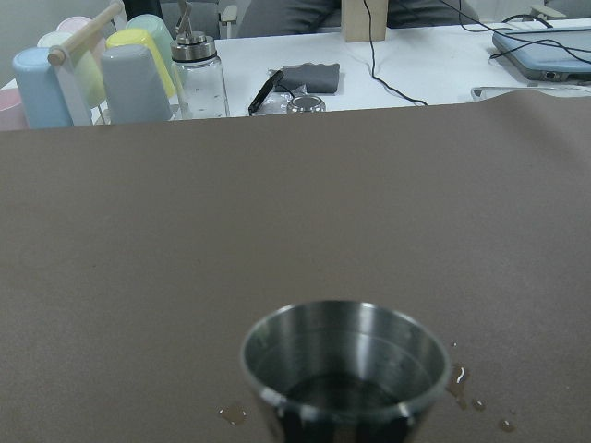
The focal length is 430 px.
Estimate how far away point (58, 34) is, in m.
0.547
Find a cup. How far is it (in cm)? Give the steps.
Location: (343, 370)
Endpoints: (246, 371), (451, 371)
Span in the image = 451 - 246 = 205 px
Actual span ≈ 10.4 cm
Distance = focal length · actual span / span in the image = 430 · 10.4 / 205 = 21.8 cm
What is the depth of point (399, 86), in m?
0.787
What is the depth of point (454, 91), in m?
0.754
